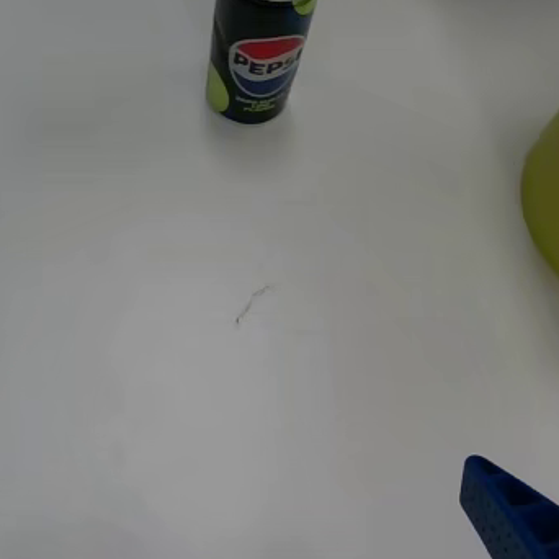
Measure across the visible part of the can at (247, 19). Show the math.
Actual size ~ 4.9 cm
Endpoints: (214, 11), (306, 34)
Size in the image = sqrt((306 - 214)**2 + (34 - 11)**2) = 95 px
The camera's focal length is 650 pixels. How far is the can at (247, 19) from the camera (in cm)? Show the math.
Depth = focal length * actual size / size in the image = 650 * 4.9 / 95 = 33.5 cm
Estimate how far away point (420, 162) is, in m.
0.40
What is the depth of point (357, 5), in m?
0.44
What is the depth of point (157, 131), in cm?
38.3
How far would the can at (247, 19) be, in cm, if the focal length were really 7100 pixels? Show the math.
Depth = focal length * actual size / size in the image = 7100 * 4.9 / 95 = 366.2 cm
